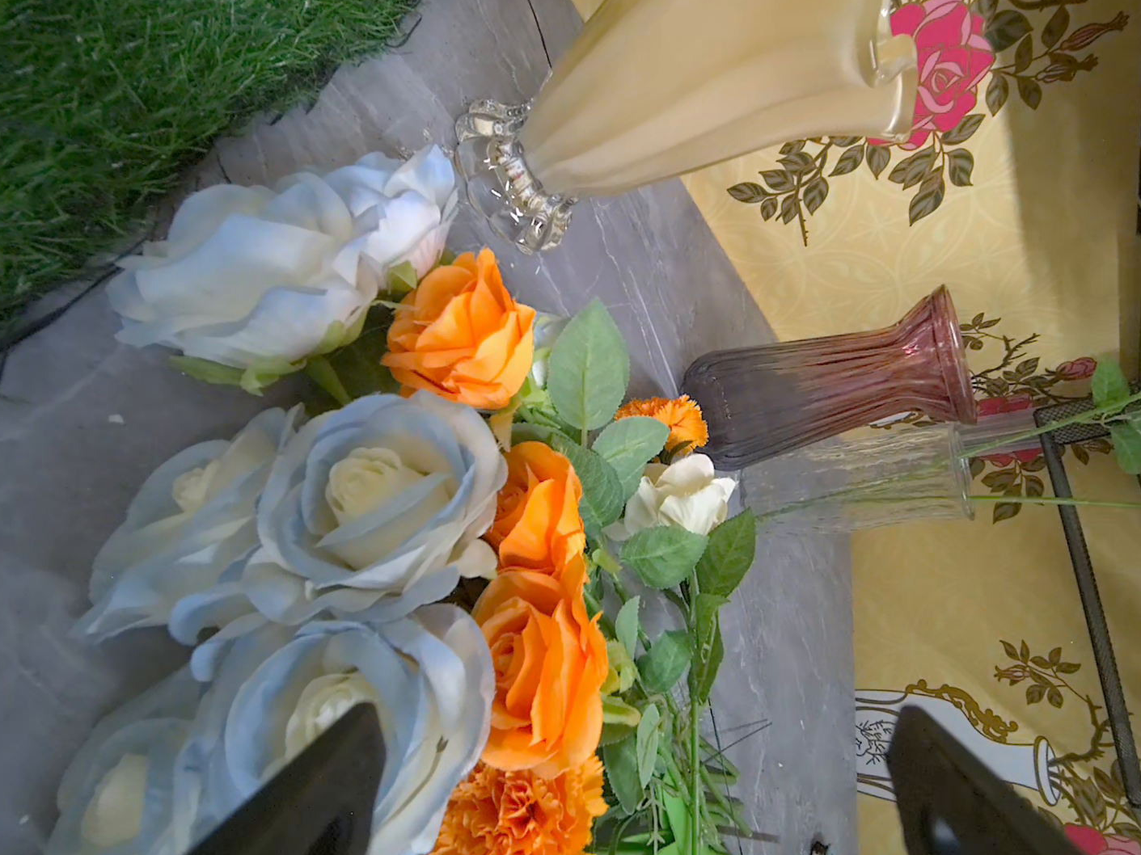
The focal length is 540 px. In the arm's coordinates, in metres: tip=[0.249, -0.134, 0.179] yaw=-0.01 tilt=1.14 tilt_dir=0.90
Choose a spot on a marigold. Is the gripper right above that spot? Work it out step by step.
Marigold: at (686, 407)
Going straight down, the gripper lands at: (242, 681)
Error right in the image ≈ 0.240 m
Error up in the image ≈ 0.159 m
Image right, in the arm's axes = (cos(yaw), sin(yaw)) = (cos(-0.01), sin(-0.01)) = (1.000, -0.010)
Image up, in the arm's axes = (-sin(yaw), cos(yaw)) = (0.010, 1.000)
Move = error right × image right + error up × image up = 0.240 × (1.000, -0.010) + 0.159 × (0.010, 1.000) = (0.242, 0.157) m
Target = tip + move = (0.249, -0.134) + (0.242, 0.157) = (0.491, 0.023) m
Distance to move = √(0.242² + 0.157²) = 0.288 m
Lined up (within 0.02 m)? 0.288 ≥ 0.02, so no
